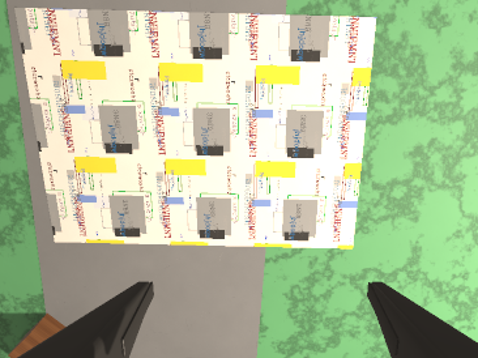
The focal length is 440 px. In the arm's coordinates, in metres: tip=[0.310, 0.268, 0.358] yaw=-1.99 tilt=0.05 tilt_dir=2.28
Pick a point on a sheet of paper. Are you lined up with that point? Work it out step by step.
Sheet of paper: at (199, 124)
Going straight down, the gripper lands at: (267, 129)
Offset right in the image ≈ -0.061 m
Offset up in the image ≈ 0.005 m
Image right, in the arm's axes = (cos(yaw), sin(yaw)) = (cos(-1.99), sin(-1.99)) = (-0.407, -0.913)
Image up, in the arm's axes = (-sin(yaw), cos(yaw)) = (0.913, -0.407)
Move = offset right × image right + offset up × image up = -0.061 × (-0.407, -0.913) + 0.005 × (0.913, -0.407) = (0.029, 0.054) m
Target = tip + move = (0.310, 0.268) + (0.029, 0.054) = (0.339, 0.322) m
Distance to move = √(0.029² + 0.054²) = 0.061 m
Lined up (within 0.02 m)? 0.061 ≥ 0.02, so no
